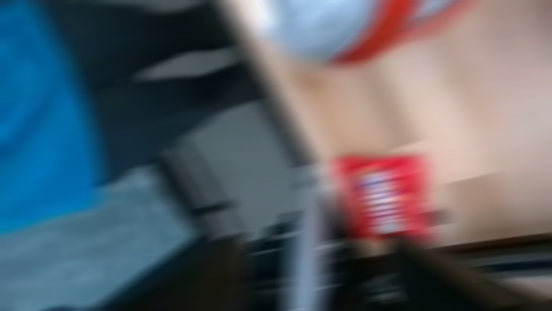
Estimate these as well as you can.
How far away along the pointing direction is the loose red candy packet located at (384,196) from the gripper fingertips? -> approx. 0.162 m
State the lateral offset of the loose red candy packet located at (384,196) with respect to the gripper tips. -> right: 0.068 m
